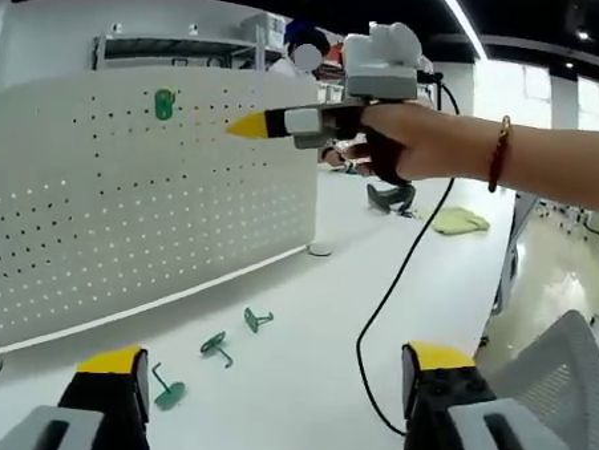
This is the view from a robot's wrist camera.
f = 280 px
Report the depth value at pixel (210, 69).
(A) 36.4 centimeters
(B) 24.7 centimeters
A
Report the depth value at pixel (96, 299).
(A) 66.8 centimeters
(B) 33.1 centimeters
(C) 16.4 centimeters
B
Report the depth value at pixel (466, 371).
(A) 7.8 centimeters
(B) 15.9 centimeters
A
